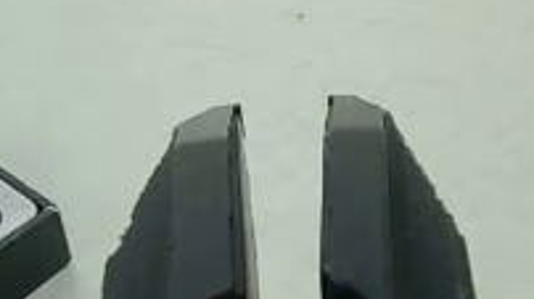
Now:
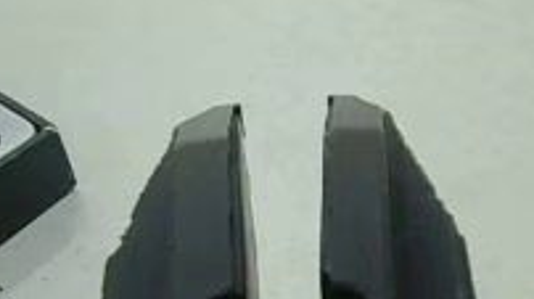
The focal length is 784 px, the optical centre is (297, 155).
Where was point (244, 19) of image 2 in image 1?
[232, 94]
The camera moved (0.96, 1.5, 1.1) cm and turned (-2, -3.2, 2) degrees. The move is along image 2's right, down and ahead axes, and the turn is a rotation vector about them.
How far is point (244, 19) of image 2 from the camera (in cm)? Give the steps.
In image 1: (232, 94)
Lens distortion: small
Corrected for the turn = (232, 94) rotated by (2, 3.2, -2) degrees = (273, 68)
Shift in y = 68 - 19 = 49 px
Pixels from centre = 68 - 155 = -87 px
Depth = (focal length * move down - pixels from centre * move ahead) / shift = (784 * 1.5 - (-87) * 1.1) / 49 = (1176 - (-95.7)) / 49 = 1271.7 / 49 = 26.0 cm
